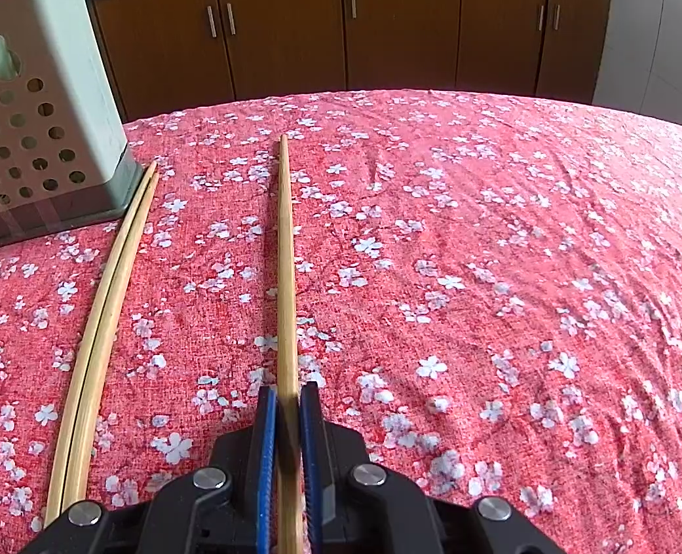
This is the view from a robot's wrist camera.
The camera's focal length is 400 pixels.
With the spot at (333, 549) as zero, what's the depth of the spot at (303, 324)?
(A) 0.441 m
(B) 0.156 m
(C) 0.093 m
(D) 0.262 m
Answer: C
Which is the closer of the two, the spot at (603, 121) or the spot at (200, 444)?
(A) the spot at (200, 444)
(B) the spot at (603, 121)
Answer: A
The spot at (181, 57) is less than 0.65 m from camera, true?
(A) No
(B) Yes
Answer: A
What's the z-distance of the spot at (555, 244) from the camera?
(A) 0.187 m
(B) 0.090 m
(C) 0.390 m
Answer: A
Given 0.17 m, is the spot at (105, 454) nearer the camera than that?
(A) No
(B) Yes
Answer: B
